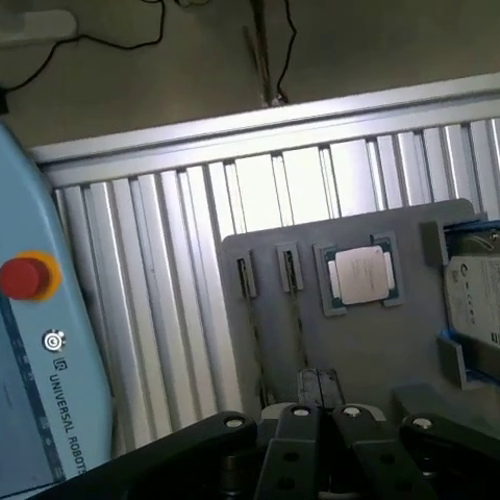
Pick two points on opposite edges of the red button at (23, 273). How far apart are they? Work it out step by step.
Real size ≈ 2.8 cm
Edges: (23, 257), (23, 299)
Apparent size = 299 - 257 = 42 px
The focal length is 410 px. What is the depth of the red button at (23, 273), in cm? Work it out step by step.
Distance from the camera = focal length × real size / apparent size = 410 × 2.8 / 42 = 27.3 cm
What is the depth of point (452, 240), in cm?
30.4
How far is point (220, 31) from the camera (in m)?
1.20
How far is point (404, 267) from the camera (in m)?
0.33
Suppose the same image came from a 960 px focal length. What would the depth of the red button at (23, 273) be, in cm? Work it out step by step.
Distance from the camera = focal length × real size / apparent size = 960 × 2.8 / 42 = 64.0 cm
